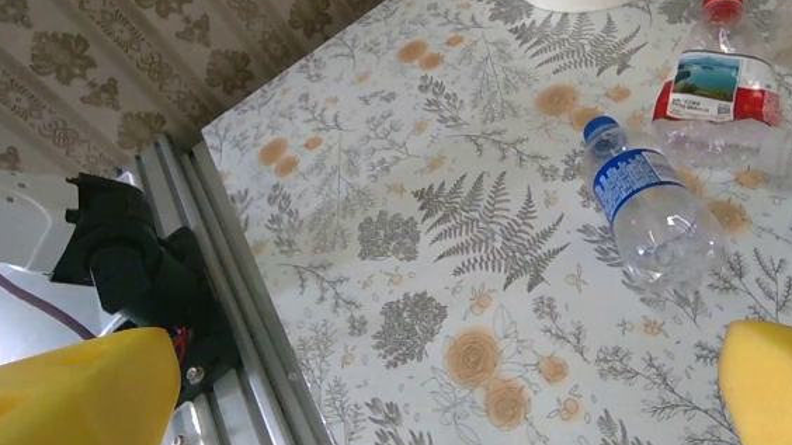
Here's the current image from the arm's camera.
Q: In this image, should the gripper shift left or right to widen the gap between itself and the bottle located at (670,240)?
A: Left
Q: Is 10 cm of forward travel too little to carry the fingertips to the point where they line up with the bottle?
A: Yes
